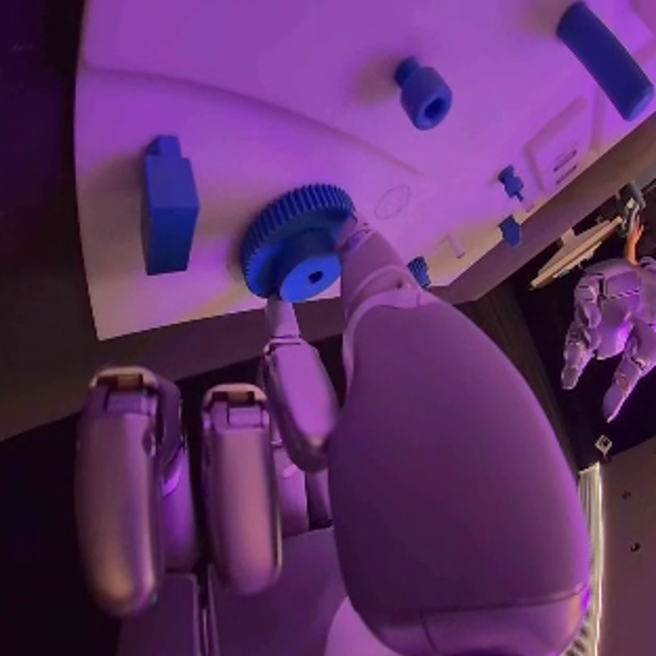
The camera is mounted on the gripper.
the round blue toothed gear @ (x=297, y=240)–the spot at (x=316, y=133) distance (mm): 37
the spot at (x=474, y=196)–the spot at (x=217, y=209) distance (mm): 176
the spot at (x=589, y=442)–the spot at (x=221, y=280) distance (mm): 3085
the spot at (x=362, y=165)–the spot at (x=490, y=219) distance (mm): 186
